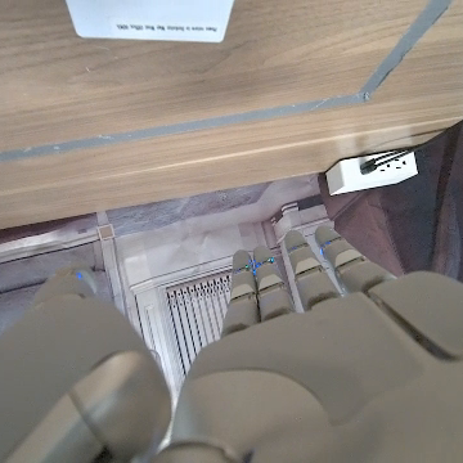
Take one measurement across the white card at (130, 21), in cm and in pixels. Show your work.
True size ≈ 8.6 cm
Edges: (72, 21), (228, 21)
Apparent size = 228 - 72 = 156 px
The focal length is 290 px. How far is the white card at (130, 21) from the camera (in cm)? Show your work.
Distance = focal length · true size / apparent size = 290 · 8.6 / 156 = 16.0 cm
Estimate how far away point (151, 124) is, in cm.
27.0
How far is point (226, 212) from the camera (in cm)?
56.5
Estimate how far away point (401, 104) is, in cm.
34.7
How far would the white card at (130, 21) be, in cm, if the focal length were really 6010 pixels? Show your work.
Distance = focal length · true size / apparent size = 6010 · 8.6 / 156 = 331.3 cm
